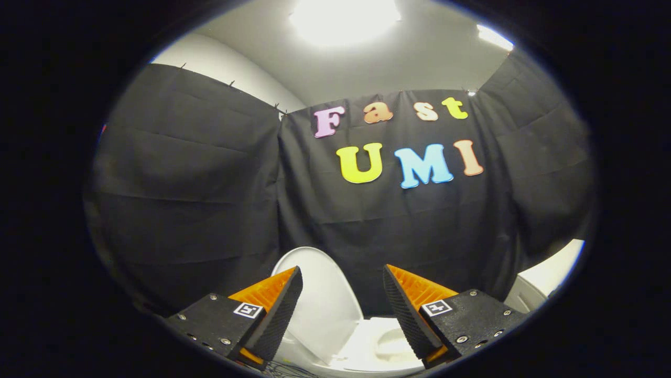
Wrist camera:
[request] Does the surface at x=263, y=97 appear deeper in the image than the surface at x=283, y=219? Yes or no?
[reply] Yes.
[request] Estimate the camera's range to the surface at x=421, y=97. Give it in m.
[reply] 1.081 m.
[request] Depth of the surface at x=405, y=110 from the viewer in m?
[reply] 1.094 m.
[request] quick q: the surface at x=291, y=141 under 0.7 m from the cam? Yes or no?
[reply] No.
